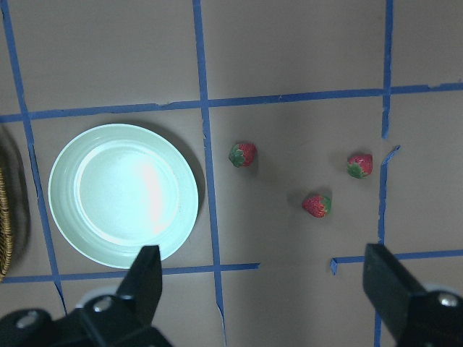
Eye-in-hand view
Q: Is the gripper more to the left than the plate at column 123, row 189 is?
A: no
Q: If the end effector travels 18 centimetres straight along where it's pointed, does it stop short of the plate?
A: yes
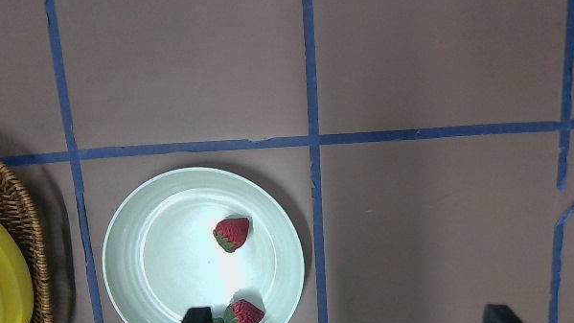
Q: Is the gripper more to the left than the plate at column 165, row 264 is?
A: no
Q: If the end effector travels 10 centimetres straight along where it's pointed, does it stop short of the plate at column 165, row 264?
A: yes
